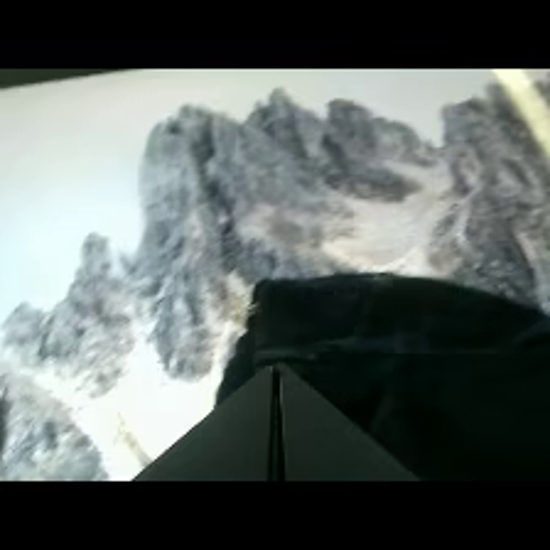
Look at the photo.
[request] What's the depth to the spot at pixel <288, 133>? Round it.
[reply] 30 inches.
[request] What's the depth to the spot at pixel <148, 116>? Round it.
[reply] 31 inches.
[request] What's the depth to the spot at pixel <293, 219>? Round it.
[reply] 27 inches.
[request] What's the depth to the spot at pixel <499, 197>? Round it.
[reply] 27 inches.
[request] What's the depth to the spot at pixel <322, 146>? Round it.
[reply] 29 inches.
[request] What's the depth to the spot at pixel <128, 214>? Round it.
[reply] 27 inches.
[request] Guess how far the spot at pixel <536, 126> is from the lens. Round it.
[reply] 30 inches.
